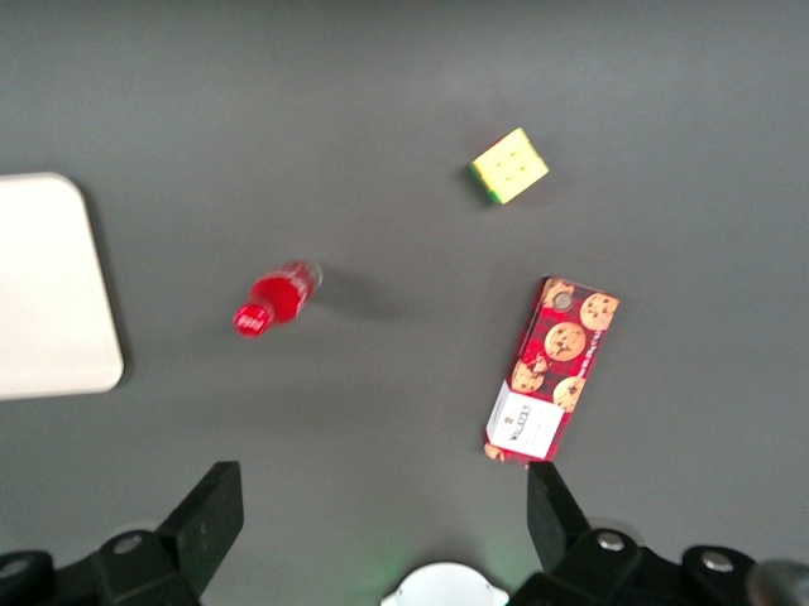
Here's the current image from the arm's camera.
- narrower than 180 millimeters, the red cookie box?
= Yes.
